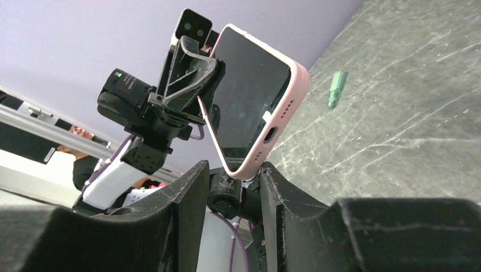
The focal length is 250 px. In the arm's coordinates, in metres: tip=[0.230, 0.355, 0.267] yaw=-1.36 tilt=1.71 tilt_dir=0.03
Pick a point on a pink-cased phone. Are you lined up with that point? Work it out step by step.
Pink-cased phone: pixel (278, 120)
Going straight down, the gripper lands at: (235, 165)
Offset right in the image: about 0.042 m
Offset up in the image: about -0.004 m
Image right, in the arm's axes = (cos(yaw), sin(yaw)) = (cos(-1.36), sin(-1.36)) = (0.209, -0.978)
Image up, in the arm's axes = (-sin(yaw), cos(yaw)) = (0.978, 0.209)
Move = offset right * image right + offset up * image up = 0.042 * (0.209, -0.978) + (-0.004) * (0.978, 0.209) = (0.005, -0.042) m
Goal = tip + move = (0.230, 0.355) + (0.005, -0.042) = (0.235, 0.313) m
Length of the move = sqrt(0.005^2 + (-0.042)^2) = 0.042 m
Lined up (within 0.02 m)? 0.042 >= 0.02, so no
